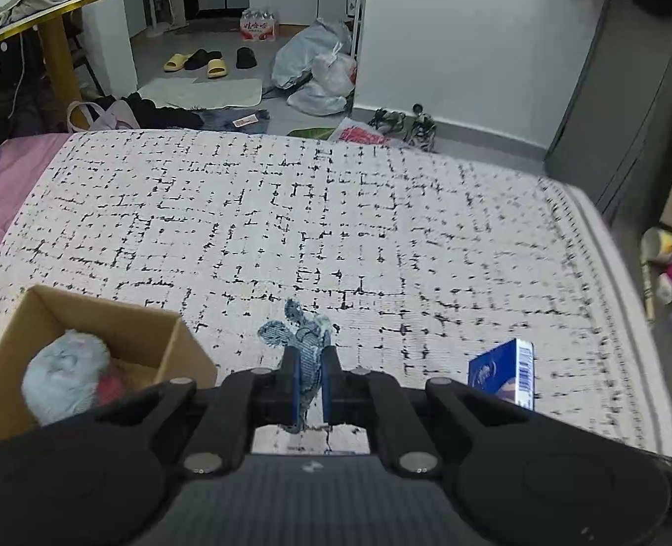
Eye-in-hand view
- Estimate how far from the lens the open cardboard box at (45,313) is.
- ~9.1 inches.
- What's the distance to the gold-edged table at (45,17) from the camera position?
- ~15.8 inches.
- Range to point (481,117)?
- ~53.5 inches.
- The pale blue plush toy at (64,377) is it farther from camera than point (507,1)?
- No.
- Which object lies further away from the lens, point (305,95) or point (125,371)?
- Point (305,95).
- Which has the larger distance to the camera, point (379,206) or point (265,267)?
- Point (379,206).
- Quick one: depth of point (261,384)?
- ~3.9 inches.
